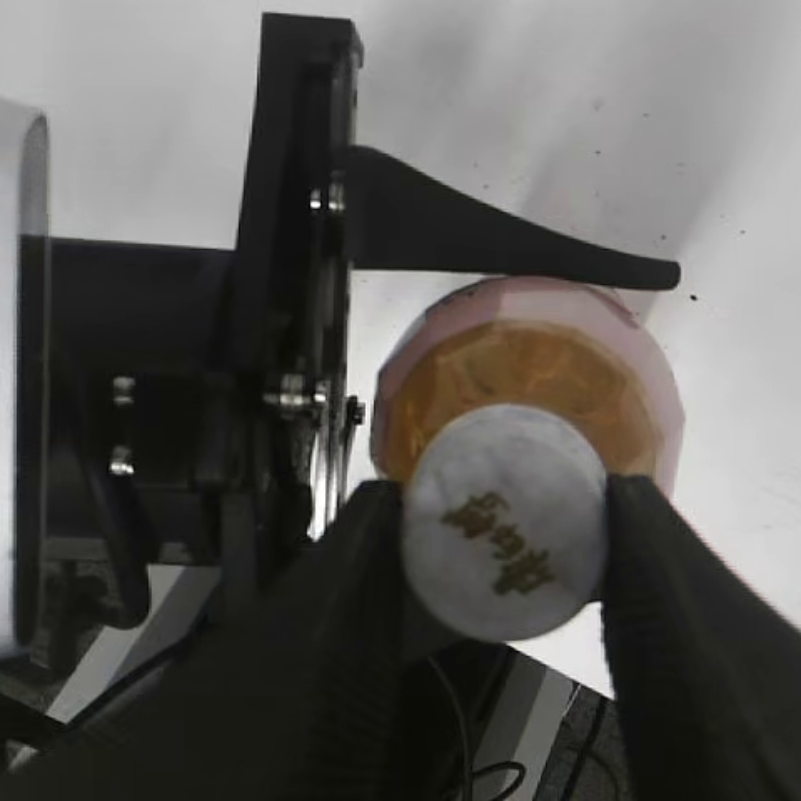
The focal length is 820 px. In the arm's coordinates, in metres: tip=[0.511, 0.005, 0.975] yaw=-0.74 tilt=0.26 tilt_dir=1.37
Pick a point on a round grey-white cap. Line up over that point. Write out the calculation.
Round grey-white cap: pixel (506, 523)
Going straight down, the gripper lands at: (506, 541)
Offset right in the picture ≈ 0.001 m
Offset up in the picture ≈ 0.009 m
Picture right, in the arm's axes = (cos(yaw), sin(yaw)) = (cos(-0.74), sin(-0.74)) = (0.738, -0.674)
Picture up, in the arm's axes = (-sin(yaw), cos(yaw)) = (0.674, 0.738)
Move = offset right × picture right + offset up × picture up = 0.001 × (0.738, -0.674) + 0.009 × (0.674, 0.738) = (0.007, 0.006) m
Goal = tip + move = (0.511, 0.005) + (0.007, 0.006) = (0.518, 0.011) m
Length of the move = √(0.007² + 0.006²) = 0.009 m
Lined up to begin with (within 0.02 m)? 0.009 < 0.02, so yes
